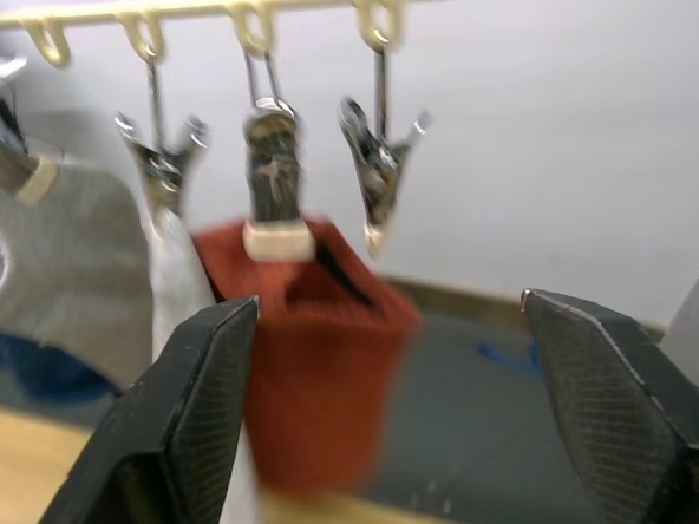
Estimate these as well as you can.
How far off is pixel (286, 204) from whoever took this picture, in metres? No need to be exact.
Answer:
0.18
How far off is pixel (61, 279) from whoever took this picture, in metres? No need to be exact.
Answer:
0.25
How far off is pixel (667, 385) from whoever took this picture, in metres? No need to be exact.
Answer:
0.07
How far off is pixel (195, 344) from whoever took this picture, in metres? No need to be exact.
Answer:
0.07
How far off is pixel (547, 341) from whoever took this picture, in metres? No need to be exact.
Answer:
0.09
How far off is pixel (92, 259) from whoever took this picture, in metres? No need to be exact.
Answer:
0.26
